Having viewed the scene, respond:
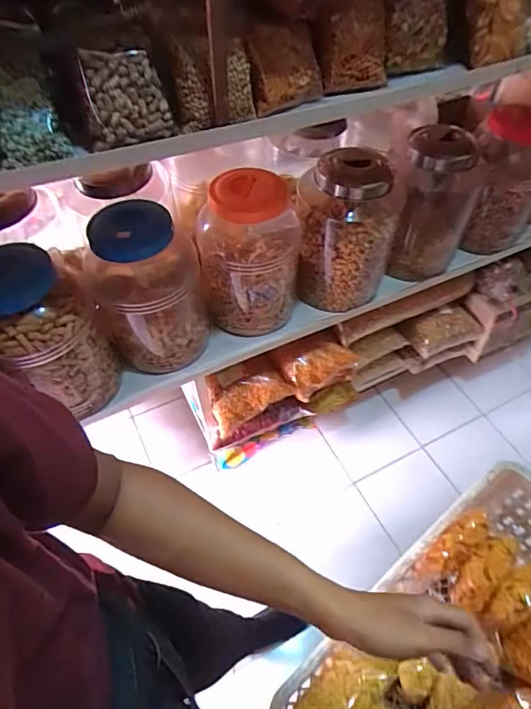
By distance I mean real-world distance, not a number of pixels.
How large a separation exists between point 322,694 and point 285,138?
1.165m

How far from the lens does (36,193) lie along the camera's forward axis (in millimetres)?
1001

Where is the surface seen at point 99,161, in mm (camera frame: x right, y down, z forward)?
(-229, -266, 641)

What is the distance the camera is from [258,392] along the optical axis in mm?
1294

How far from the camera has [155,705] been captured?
1.422 ft

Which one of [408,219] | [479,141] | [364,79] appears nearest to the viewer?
[364,79]

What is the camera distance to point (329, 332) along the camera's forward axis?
4.386 feet

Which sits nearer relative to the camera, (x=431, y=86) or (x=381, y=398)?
(x=431, y=86)

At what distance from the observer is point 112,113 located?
2.059 ft

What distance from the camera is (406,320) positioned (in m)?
1.522

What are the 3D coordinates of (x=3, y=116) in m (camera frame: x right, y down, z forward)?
(-0.336, -0.306, 0.598)

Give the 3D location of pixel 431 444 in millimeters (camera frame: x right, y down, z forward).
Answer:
(613, 331, 1719)

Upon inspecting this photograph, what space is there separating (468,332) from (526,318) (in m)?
0.203

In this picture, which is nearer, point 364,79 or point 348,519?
point 364,79

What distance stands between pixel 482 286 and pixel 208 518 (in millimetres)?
1409

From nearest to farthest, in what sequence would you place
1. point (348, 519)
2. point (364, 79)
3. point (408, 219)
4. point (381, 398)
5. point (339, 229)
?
point (364, 79), point (339, 229), point (408, 219), point (348, 519), point (381, 398)

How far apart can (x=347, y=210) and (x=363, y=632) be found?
3.039 feet

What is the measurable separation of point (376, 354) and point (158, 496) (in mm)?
1190

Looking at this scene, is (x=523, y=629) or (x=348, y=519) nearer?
(x=523, y=629)

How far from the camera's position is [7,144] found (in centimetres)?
60.6

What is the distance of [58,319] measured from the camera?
859mm

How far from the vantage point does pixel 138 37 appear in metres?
0.595

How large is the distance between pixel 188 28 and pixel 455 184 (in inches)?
31.39
